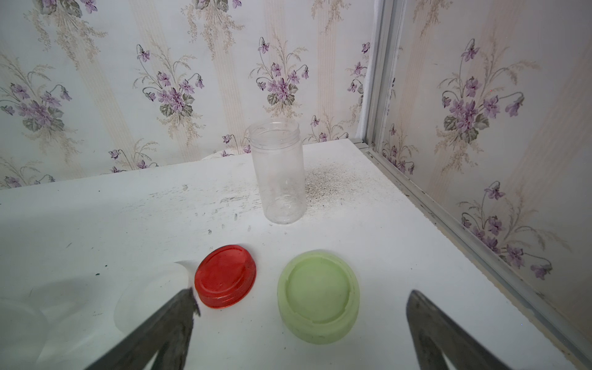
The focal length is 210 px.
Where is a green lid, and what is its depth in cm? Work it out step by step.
Location: (317, 285)
Edge pixels: (277, 297), (359, 297)
Apparent span = 359 - 277 = 82 px
Physical span ≈ 7.7 cm
Distance from the camera = focal length * physical span / apparent span = 210 * 7.7 / 82 = 19.7 cm
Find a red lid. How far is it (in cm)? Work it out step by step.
Location: (227, 271)
Edge pixels: (211, 252), (239, 300)
Apparent span = sqrt((239 - 211)^2 + (300 - 252)^2) = 56 px
Physical span ≈ 6.2 cm
Distance from the camera = focal length * physical span / apparent span = 210 * 6.2 / 56 = 23.2 cm
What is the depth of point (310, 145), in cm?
49.3
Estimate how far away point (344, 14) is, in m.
0.427
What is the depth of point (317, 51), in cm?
44.8
